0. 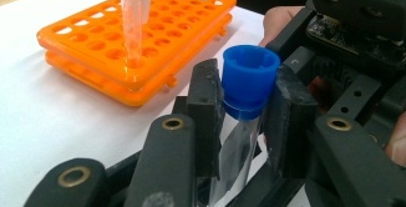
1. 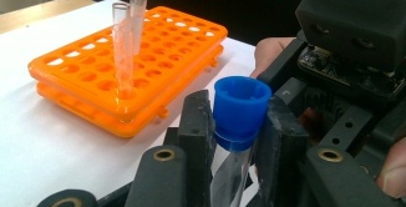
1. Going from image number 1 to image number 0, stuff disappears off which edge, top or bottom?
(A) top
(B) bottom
A
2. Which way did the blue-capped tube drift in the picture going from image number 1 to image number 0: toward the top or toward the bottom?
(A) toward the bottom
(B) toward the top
B
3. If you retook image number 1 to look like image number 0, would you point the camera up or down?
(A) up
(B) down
B
